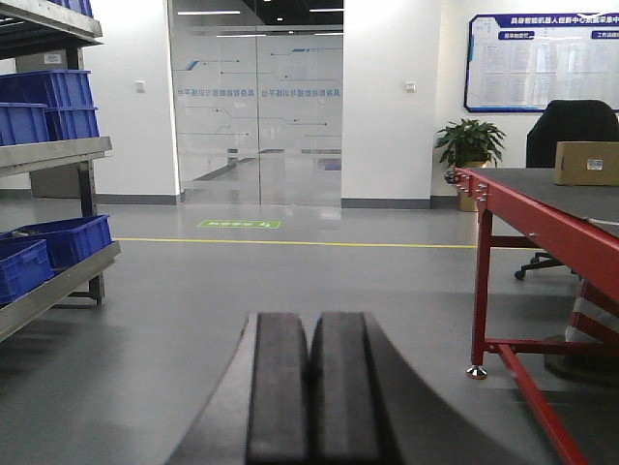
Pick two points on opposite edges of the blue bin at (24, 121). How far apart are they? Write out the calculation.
True size ≈ 14.2 cm
Edges: (24, 104), (24, 142)
Size in pixels = 142 − 104 = 38 px
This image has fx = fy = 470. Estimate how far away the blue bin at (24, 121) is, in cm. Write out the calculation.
Distance from the camera = focal length × true size / size in pixels = 470 × 14.2 / 38 = 175.6 cm
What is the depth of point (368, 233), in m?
3.976
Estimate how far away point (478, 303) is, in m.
1.819
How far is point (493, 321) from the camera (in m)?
2.328
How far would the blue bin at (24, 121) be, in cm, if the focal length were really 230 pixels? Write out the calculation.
Distance from the camera = focal length × true size / size in pixels = 230 × 14.2 / 38 = 85.9 cm
